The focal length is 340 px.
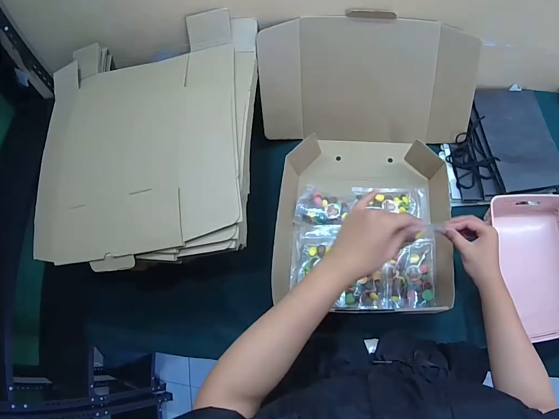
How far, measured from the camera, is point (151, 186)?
1.748 feet

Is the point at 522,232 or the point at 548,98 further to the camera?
the point at 548,98

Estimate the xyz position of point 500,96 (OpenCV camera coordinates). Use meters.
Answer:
(0.574, -0.297, 0.711)

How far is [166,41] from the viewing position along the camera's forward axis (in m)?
0.671

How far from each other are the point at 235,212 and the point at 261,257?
236mm

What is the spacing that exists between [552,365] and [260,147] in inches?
33.68

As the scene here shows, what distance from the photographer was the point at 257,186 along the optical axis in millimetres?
708

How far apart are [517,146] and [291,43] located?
0.586 m

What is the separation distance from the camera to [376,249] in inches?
15.51

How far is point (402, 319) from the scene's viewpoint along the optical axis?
0.592m

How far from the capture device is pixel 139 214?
52.0 centimetres

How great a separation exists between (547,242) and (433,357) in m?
0.426

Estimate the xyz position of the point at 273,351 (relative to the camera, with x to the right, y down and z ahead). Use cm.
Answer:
(-1.6, 17.1, 38.4)

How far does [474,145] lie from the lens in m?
0.679

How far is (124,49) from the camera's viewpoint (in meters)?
0.702

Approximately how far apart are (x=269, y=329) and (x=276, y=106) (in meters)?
0.504

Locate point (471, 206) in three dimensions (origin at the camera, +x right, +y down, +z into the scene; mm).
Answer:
(428, 0, 669)

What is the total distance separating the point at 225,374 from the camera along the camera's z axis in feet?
1.218

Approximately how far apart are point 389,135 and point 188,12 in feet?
1.811
